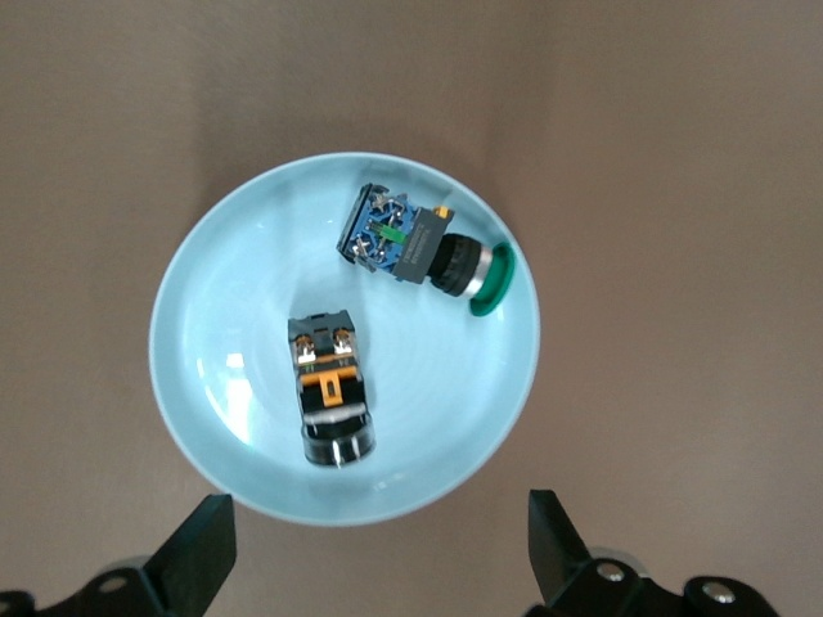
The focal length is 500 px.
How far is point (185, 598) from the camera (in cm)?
11.8
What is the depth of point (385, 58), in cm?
22.6
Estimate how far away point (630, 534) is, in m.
0.34
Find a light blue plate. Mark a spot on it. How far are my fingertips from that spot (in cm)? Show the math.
Where the fingertips would meet: pixel (384, 502), depth ≈ 16.4 cm
Light blue plate: pixel (446, 373), depth ≈ 27.1 cm
Forward = object depth − fingertip depth = 27.1 − 16.4 = 10.7 cm
Right of the fingertips ≈ 2.7 cm
Down from the fingertips ≈ -3.0 cm
Straight-line distance = √(forward² + right² + down²) = √(10.7² + 2.7² + (-3.0)²) = 11.4 cm
